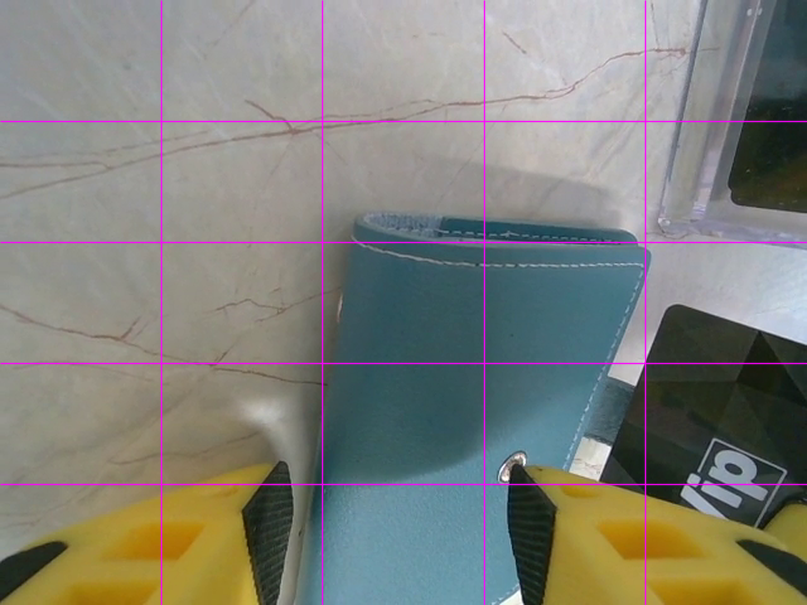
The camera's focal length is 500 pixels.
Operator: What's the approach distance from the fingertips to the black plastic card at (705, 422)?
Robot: Approx. 2.4 cm.
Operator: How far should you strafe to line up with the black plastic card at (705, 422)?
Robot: Right: 7.3 cm.
